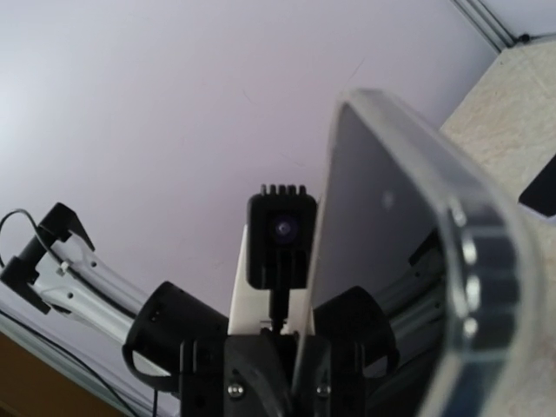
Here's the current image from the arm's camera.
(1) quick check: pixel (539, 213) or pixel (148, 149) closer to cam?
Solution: pixel (539, 213)
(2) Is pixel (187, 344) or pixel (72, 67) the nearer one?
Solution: pixel (187, 344)
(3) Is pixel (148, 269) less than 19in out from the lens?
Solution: nope
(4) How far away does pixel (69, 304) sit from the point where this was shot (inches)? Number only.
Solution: 14.0
